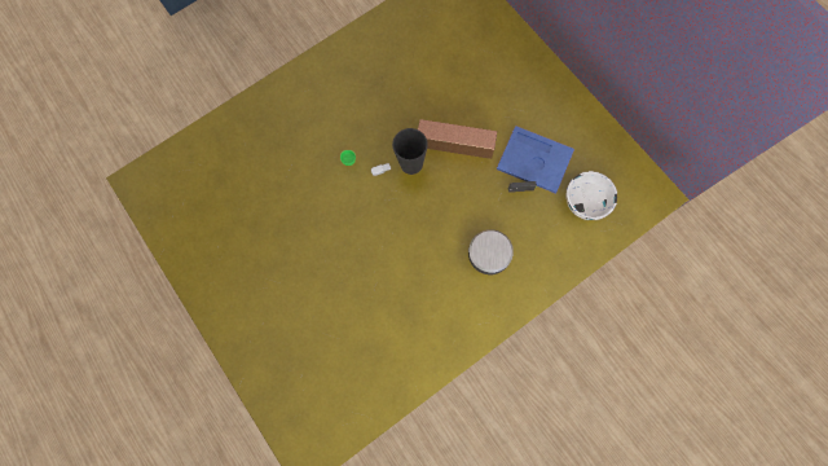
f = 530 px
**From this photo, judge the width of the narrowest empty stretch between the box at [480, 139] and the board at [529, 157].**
Roughly 1.8 centimeters

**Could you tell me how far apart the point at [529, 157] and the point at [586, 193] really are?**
Roughly 13.6 centimeters

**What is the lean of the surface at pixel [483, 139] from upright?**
Roughly 90 degrees

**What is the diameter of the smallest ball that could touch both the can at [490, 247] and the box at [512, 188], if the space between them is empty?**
Roughly 9.3 centimeters

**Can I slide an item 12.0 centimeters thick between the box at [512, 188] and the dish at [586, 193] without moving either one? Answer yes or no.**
No

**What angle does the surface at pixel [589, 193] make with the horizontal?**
Roughly 0 degrees

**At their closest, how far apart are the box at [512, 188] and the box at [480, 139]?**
Roughly 7.1 centimeters

